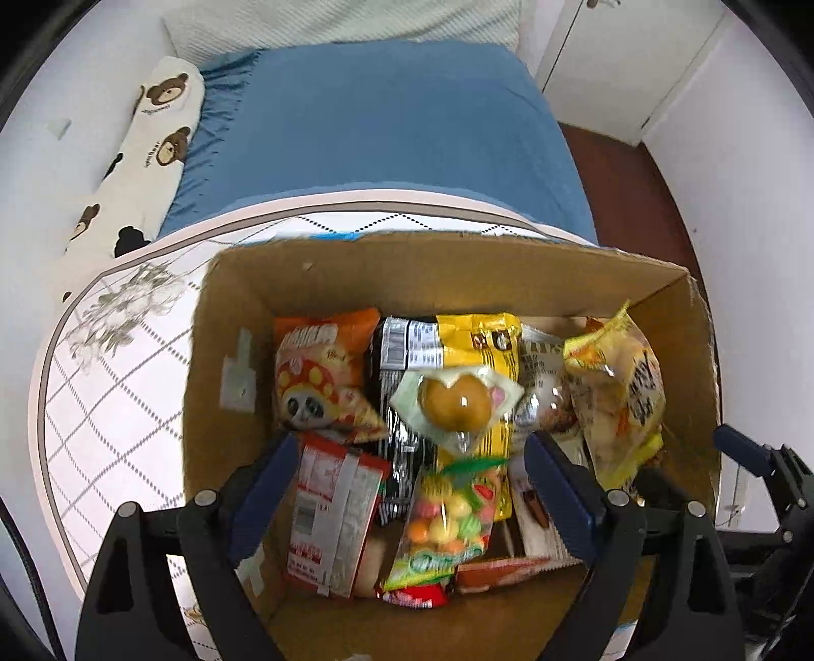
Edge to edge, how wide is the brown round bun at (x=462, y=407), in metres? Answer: About 0.029 metres.
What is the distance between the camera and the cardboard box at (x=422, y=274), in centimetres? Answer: Depth: 18.2 centimetres.
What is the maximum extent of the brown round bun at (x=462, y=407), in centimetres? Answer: Approximately 4.3 centimetres.
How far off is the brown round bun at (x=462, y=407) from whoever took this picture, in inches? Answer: Its depth is about 7.1 inches.
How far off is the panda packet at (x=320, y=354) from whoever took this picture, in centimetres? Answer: Depth: 18.2 centimetres.
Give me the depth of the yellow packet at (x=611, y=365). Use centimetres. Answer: Approximately 16.5 centimetres.
